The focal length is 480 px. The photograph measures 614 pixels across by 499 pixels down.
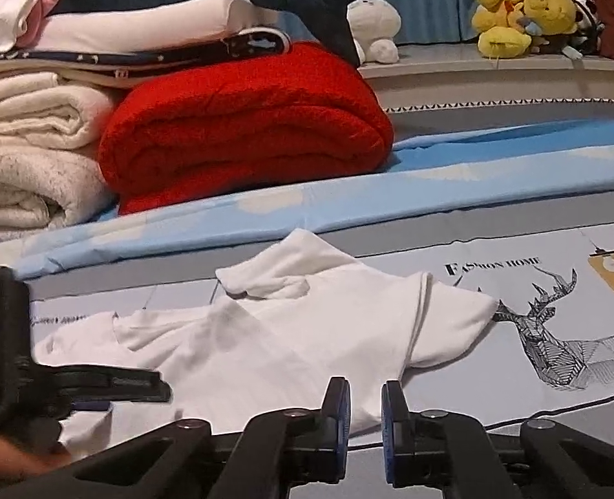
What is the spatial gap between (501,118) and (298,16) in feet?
1.891

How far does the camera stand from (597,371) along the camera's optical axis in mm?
376

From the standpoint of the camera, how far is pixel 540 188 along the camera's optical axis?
2.363 feet

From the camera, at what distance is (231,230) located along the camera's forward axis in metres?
0.772

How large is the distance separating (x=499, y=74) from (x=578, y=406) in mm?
1185

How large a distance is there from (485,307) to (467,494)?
0.431 metres

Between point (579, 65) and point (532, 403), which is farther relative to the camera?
point (579, 65)

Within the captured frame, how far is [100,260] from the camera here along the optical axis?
78.8 cm

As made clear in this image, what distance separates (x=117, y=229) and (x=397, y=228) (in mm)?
496

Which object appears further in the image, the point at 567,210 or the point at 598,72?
the point at 598,72

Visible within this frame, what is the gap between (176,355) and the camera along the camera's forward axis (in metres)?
0.444

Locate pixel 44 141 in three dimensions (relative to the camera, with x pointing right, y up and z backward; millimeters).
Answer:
(-573, 237, -921)

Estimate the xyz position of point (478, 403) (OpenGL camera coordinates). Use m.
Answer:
(0.145, -0.132, -0.381)

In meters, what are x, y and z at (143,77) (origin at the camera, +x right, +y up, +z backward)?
(-0.352, 0.364, -0.942)

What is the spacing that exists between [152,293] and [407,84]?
3.234ft

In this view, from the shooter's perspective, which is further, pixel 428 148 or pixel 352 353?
pixel 428 148

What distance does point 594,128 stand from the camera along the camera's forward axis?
984 mm

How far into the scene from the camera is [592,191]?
0.712m

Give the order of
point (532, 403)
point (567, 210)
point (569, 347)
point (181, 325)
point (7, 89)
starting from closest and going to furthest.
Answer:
point (532, 403) < point (569, 347) < point (181, 325) < point (567, 210) < point (7, 89)

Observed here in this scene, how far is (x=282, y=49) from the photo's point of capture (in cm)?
93.2

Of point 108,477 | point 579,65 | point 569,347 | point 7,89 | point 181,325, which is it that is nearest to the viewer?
point 108,477

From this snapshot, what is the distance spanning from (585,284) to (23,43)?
1.194 metres

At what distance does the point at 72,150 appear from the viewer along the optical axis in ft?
3.077
